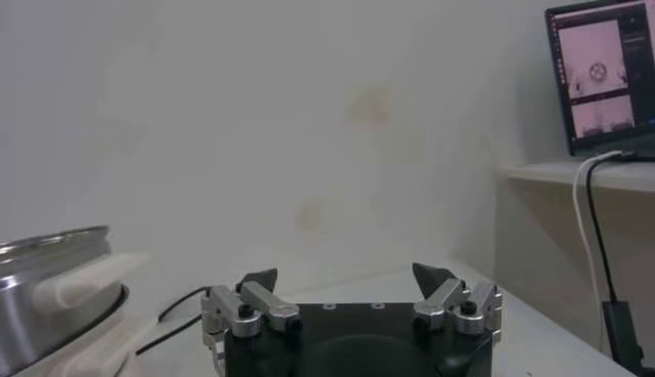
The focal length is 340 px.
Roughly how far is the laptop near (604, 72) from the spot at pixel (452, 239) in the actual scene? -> 40.9 cm or so.
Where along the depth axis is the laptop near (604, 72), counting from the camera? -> That's 61.0 cm.
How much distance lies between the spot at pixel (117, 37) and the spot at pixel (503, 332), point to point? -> roughly 74.7 cm
